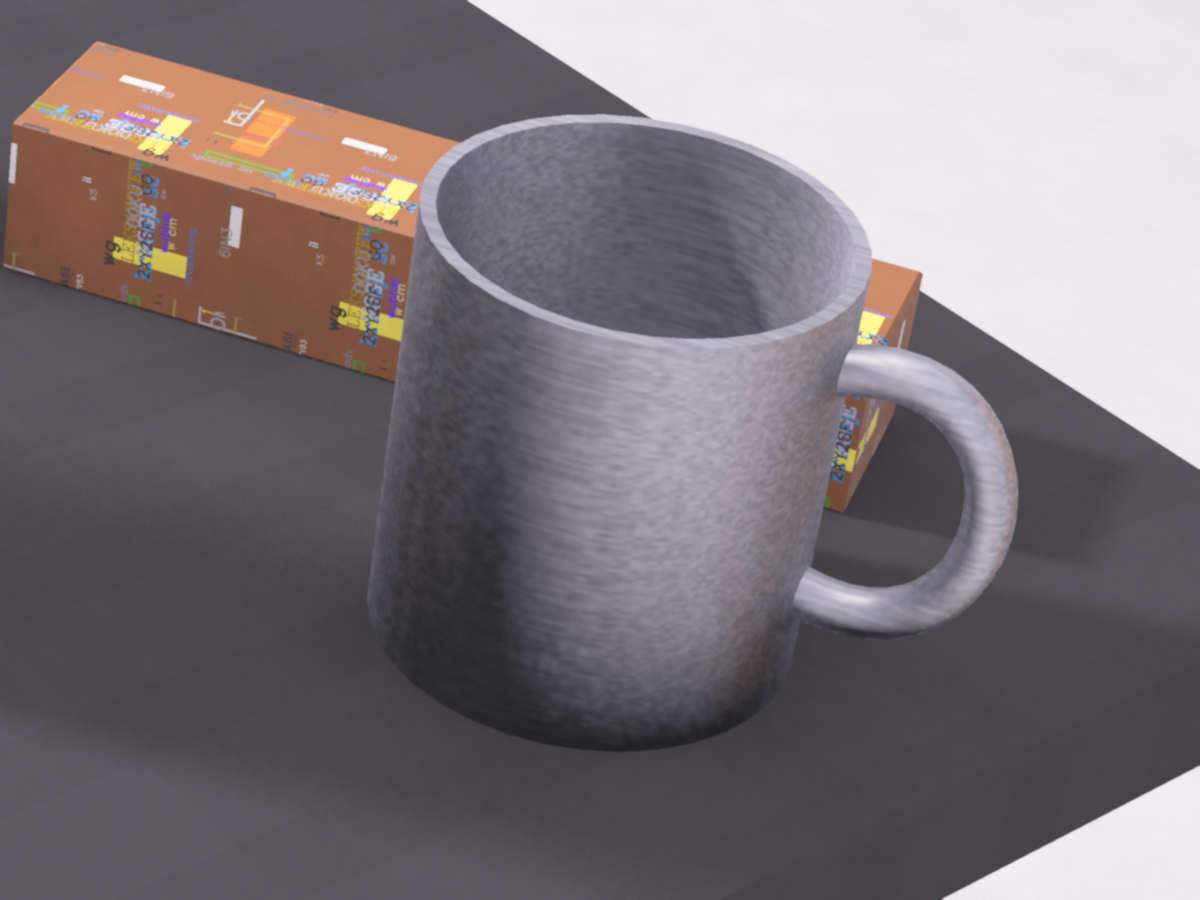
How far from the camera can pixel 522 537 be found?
0.715m

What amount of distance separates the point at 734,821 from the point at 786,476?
6.5 cm

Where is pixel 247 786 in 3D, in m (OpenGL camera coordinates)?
(-0.064, -0.061, -0.714)

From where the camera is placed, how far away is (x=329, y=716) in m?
0.735

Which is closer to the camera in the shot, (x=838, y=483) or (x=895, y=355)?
(x=895, y=355)

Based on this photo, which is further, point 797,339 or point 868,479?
point 868,479

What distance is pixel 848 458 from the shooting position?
2.655ft

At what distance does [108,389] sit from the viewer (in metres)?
0.818

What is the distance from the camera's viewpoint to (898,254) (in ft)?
9.017

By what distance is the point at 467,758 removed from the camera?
28.74 inches

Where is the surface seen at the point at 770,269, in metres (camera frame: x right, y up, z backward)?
(0.033, 0.035, -0.761)

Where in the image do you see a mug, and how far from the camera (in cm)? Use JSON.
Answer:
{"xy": [635, 462], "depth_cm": 70.2}

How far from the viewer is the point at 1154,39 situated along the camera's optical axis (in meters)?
3.095

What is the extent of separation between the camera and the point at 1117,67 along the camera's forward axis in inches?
119.86

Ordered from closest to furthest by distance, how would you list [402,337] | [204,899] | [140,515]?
1. [204,899]
2. [402,337]
3. [140,515]

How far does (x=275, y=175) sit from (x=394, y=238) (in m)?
0.031

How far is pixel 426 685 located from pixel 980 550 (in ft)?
0.354
